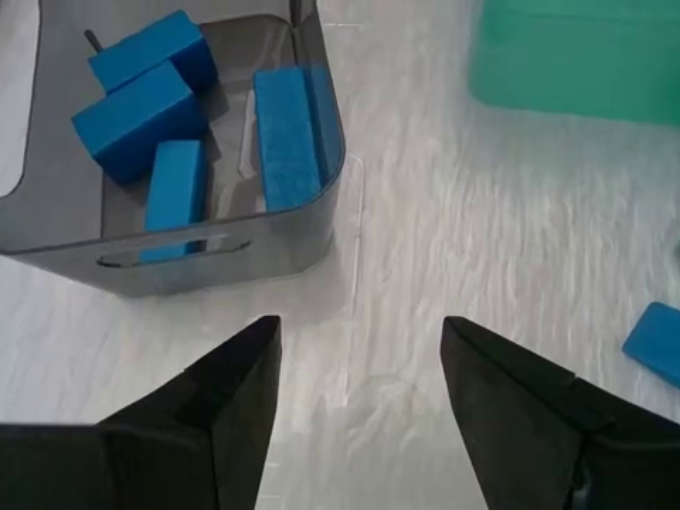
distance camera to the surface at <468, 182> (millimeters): 248
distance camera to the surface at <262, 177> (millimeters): 226
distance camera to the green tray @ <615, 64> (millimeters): 223
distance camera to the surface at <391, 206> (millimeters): 243
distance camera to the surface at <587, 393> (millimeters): 69
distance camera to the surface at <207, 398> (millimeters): 66
